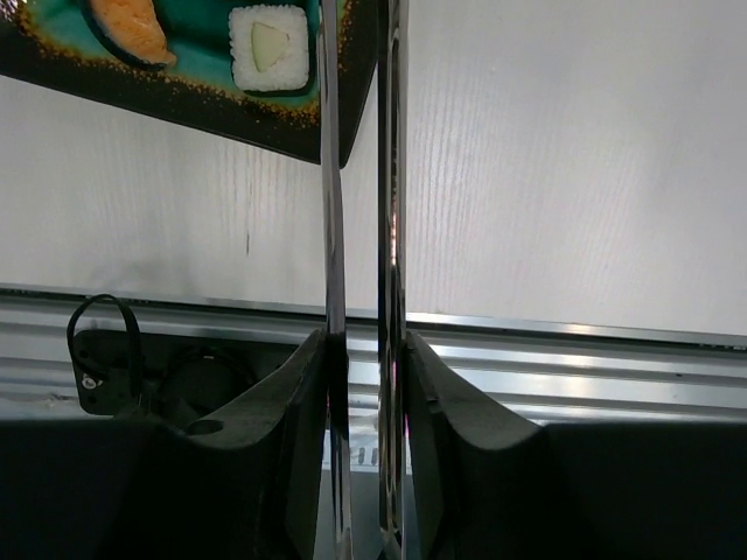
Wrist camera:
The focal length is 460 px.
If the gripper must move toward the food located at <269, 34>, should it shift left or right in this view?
Left
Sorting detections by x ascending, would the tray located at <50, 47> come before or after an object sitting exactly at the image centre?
Before
